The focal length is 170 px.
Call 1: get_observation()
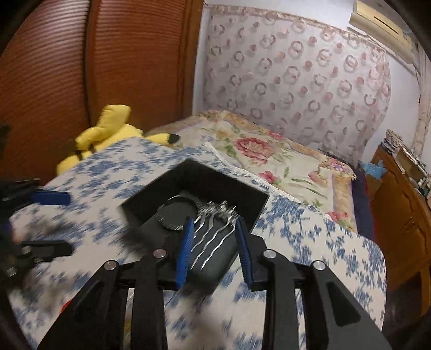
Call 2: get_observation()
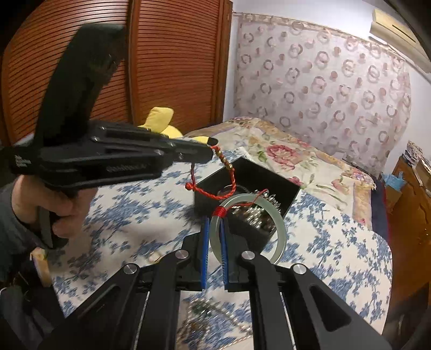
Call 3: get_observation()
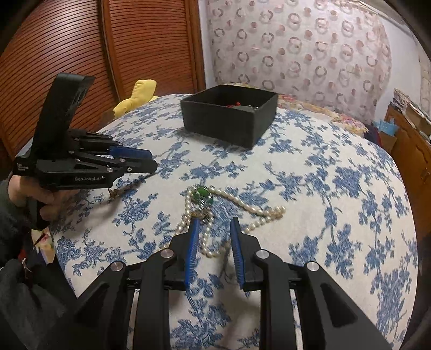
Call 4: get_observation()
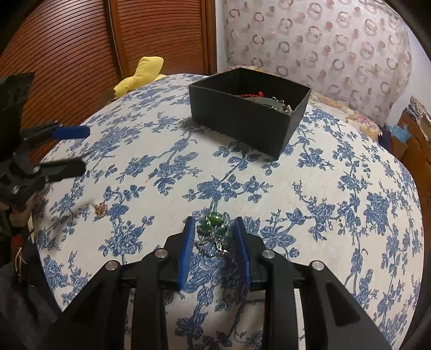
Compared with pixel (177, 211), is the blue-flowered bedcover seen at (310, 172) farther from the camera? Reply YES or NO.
YES.
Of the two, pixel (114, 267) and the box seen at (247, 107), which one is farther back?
The box seen at (247, 107).
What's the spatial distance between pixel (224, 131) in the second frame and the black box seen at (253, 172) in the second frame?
0.889 m.
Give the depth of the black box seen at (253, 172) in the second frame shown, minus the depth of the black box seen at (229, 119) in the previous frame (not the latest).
0.092 m.
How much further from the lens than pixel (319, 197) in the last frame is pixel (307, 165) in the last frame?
0.026 m.
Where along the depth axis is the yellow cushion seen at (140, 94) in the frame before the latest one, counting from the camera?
0.591 m.
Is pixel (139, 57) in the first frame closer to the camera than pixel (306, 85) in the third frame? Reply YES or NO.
YES.
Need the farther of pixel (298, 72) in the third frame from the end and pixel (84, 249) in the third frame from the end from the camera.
Pixel (298, 72) in the third frame from the end.
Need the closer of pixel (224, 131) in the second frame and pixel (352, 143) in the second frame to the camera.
Pixel (224, 131) in the second frame.
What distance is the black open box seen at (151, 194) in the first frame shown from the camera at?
0.198 m.
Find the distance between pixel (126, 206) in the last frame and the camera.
0.143 m.
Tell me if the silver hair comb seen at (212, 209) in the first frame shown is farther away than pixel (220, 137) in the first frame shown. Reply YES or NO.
NO.
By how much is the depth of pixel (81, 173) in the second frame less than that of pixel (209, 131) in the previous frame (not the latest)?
0.186 m.
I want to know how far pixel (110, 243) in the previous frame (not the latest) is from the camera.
0.139 m.
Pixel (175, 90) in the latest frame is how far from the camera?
0.309 m.
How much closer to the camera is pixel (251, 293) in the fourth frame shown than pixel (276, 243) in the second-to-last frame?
0.036 m.
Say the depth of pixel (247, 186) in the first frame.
0.208 m.
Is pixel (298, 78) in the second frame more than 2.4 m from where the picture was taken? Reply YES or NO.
NO.
